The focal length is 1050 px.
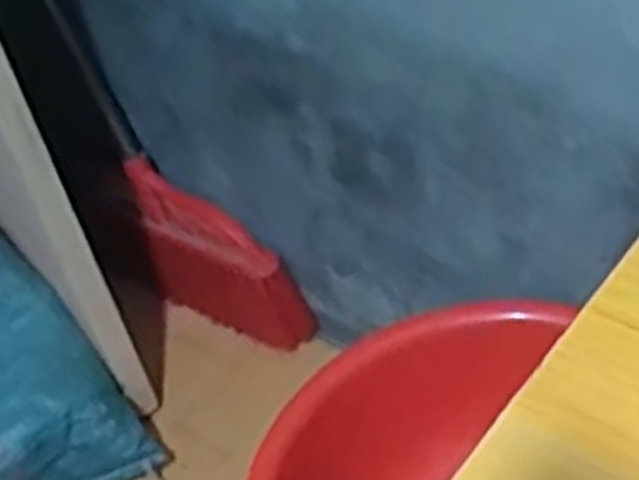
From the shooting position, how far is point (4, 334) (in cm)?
99.5

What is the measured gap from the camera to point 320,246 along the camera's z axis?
98.0 cm

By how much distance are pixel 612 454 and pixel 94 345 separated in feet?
2.25

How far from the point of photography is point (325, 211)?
94.1 cm

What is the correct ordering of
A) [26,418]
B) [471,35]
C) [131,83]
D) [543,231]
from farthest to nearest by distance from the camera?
[131,83] > [26,418] > [543,231] > [471,35]

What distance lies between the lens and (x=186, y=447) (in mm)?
1023

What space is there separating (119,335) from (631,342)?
0.65 m

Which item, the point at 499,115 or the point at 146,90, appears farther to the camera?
the point at 146,90

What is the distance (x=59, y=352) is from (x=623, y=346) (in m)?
0.68

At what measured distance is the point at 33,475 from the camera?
3.182ft

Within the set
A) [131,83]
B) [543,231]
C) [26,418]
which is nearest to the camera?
[543,231]

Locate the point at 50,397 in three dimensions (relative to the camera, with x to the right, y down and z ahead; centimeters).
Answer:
(-23.6, 13.9, 96.2)

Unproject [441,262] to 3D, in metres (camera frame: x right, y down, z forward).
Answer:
(0.102, 0.019, 0.878)

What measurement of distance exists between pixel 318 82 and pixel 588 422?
51.7 cm

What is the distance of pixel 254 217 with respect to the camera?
40.70 inches

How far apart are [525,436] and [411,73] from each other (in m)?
0.42

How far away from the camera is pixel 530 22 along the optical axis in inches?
25.38

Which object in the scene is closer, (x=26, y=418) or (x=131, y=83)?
(x=26, y=418)

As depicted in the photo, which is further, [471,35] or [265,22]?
[265,22]

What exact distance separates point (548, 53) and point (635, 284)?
271 millimetres

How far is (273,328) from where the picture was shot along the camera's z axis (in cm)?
105.1

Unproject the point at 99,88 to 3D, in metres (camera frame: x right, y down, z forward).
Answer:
(-0.205, -0.142, 1.027)

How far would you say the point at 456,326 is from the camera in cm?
75.0
